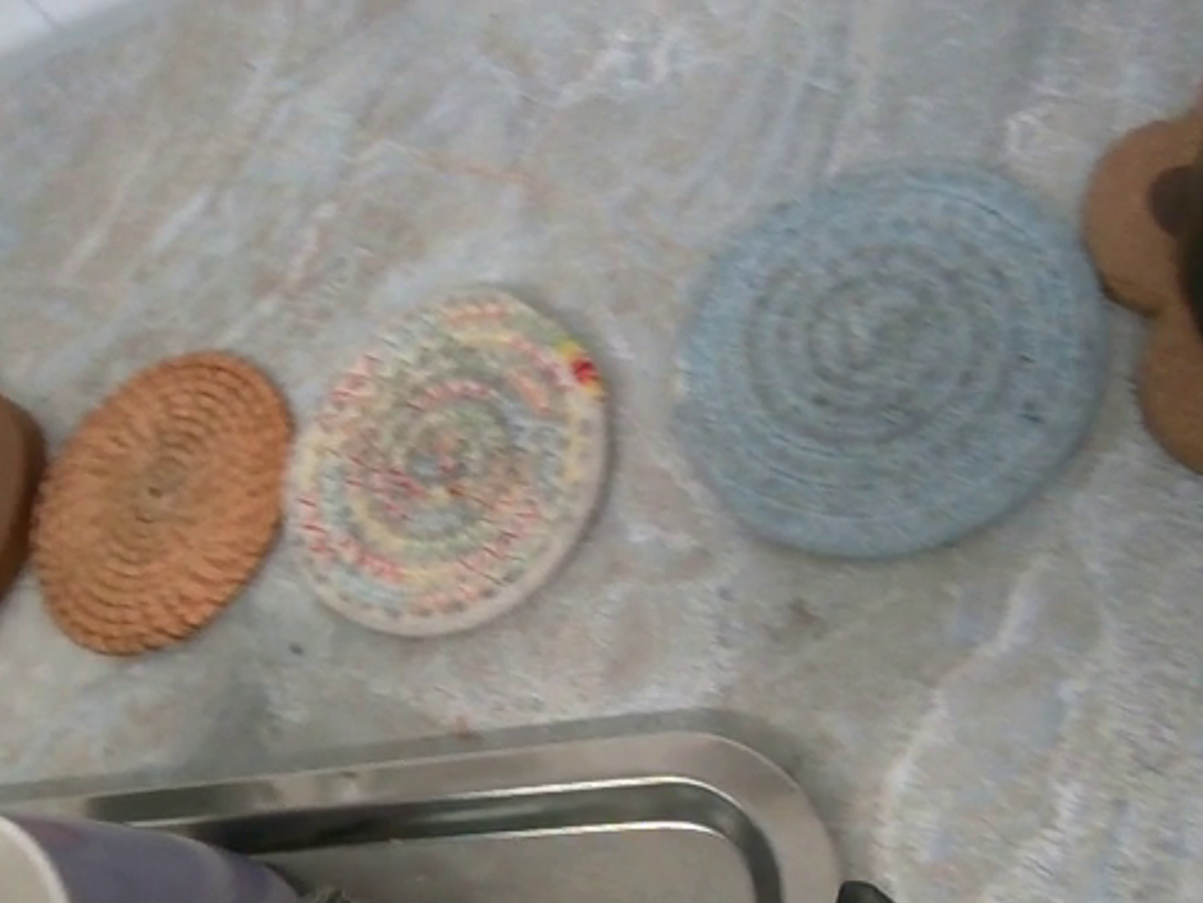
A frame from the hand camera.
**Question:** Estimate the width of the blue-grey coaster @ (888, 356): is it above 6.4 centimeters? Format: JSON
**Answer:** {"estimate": true}

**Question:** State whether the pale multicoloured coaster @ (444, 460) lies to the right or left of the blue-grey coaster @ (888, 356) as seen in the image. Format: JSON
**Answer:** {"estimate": "left"}

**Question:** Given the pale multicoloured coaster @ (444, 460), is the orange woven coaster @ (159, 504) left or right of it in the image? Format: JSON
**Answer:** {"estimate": "left"}

